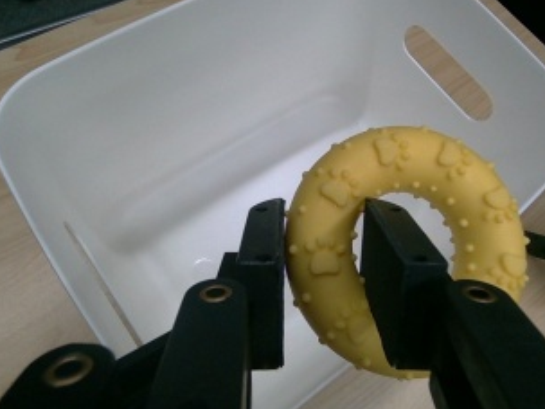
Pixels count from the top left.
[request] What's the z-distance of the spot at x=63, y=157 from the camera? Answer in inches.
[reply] 8.8 inches
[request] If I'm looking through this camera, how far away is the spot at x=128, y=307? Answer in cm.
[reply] 28.0 centimetres
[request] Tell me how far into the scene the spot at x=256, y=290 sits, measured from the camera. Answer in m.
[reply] 0.077 metres
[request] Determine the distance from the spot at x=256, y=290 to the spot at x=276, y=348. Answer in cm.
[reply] 1.3 centimetres
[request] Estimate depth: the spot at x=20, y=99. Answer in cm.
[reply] 17.8 centimetres
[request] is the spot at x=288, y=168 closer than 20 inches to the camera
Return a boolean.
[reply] true
